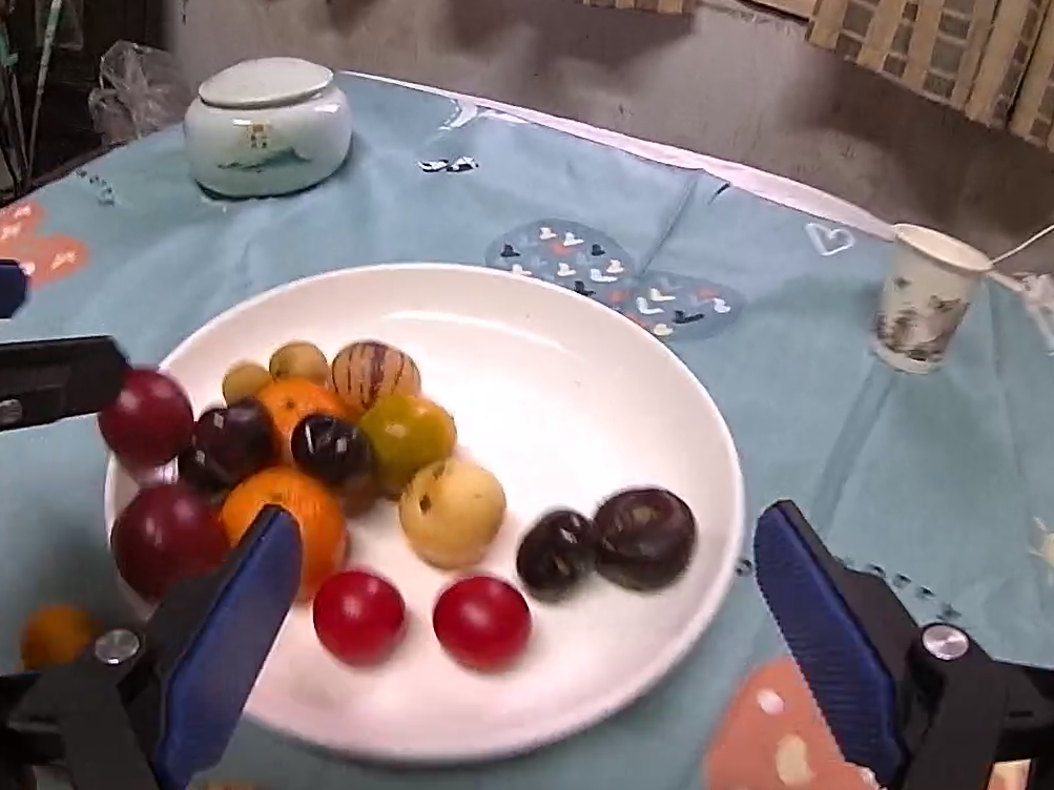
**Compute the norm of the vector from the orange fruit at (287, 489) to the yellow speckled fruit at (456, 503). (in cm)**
The distance is about 5.9 cm.

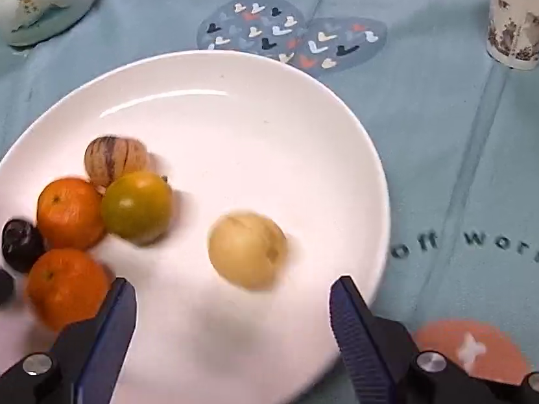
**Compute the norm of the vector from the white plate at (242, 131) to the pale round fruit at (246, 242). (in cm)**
The distance is about 9.7 cm.

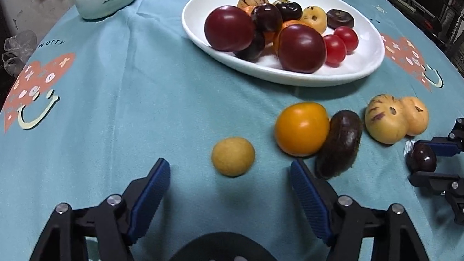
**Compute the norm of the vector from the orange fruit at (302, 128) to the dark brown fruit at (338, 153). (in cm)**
The distance is about 2.7 cm.

